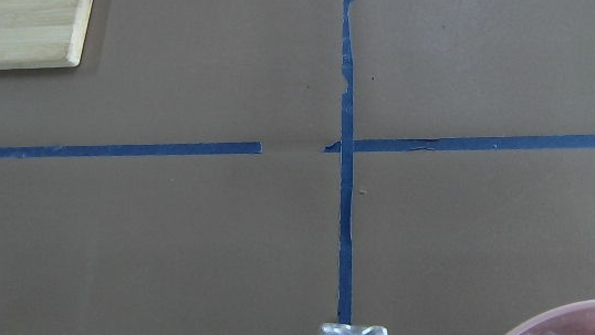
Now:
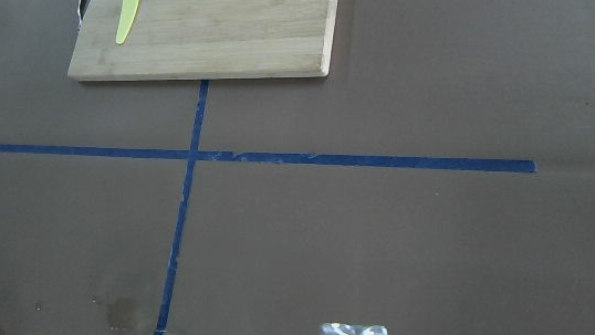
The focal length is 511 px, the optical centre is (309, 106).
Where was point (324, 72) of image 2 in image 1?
[73, 62]
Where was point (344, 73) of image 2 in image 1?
[95, 63]
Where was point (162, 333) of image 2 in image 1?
out of view
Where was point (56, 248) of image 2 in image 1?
out of view
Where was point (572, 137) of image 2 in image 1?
[293, 119]
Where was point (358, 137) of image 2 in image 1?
[103, 127]
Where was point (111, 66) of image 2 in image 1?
out of view
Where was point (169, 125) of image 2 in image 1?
out of view
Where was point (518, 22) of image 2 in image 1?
[256, 13]
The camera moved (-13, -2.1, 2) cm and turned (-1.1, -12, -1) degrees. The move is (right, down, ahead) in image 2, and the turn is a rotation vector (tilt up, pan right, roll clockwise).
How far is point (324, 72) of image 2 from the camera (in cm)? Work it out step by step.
In image 1: (73, 62)
Lens distortion: small
Corrected for the turn = (73, 62) rotated by (1.1, 12, 1) degrees = (194, 53)
Disparity in x = 194 - 324 = -130 px
Pixels from centre = 194 - 309 = -115 px
Depth = (focal length * move right - pixels from centre * move ahead) / disparity = (511 * (-13) - (-115) * 2) / (-130) = (-6643 - (-230)) / (-130) = -6413 / (-130) = 49.3 cm
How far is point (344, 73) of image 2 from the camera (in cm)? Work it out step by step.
In image 1: (95, 63)
Lens distortion: small
Corrected for the turn = (95, 63) rotated by (1.1, 12, 1) degrees = (213, 53)
Disparity in x = 213 - 344 = -131 px
Pixels from centre = 213 - 309 = -96 px
Depth = (focal length * move right - pixels from centre * move ahead) / disparity = (511 * (-13) - (-96) * 2) / (-131) = (-6643 - (-192)) / (-131) = -6451 / (-131) = 49.2 cm
